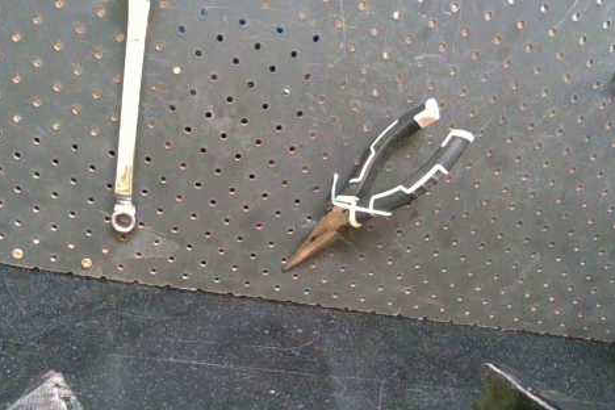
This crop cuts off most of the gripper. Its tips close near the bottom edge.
What lateral offset separates the pliers from the gripper's fingertips? Use inches.
right 2.0
Estimate how much forward motion is left before the fingertips draw even with the pliers. Use inches. Leave out the unit.
9.0
